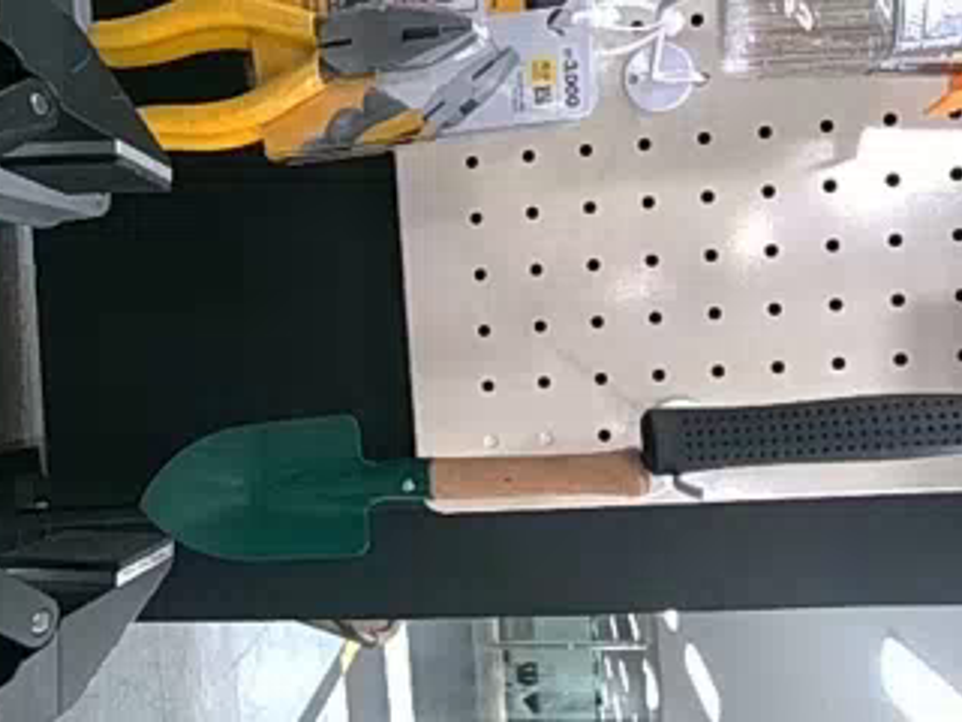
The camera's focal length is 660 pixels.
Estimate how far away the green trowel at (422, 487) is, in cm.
27.5
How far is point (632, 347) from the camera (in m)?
0.33
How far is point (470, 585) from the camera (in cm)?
37.7
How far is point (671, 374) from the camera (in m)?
0.33
